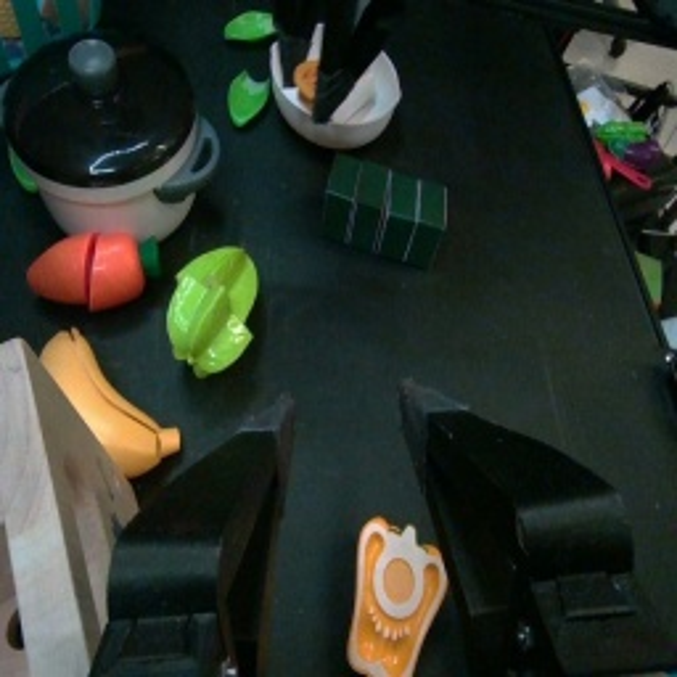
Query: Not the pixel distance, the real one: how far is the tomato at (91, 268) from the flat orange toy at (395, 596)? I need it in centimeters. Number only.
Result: 23.0
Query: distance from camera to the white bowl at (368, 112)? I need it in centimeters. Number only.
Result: 37.8
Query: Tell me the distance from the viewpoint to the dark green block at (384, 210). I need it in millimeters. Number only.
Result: 306
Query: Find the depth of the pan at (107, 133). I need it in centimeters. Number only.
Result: 24.6
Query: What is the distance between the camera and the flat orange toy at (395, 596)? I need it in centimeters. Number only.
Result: 20.8
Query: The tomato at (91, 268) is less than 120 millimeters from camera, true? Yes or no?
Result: No.
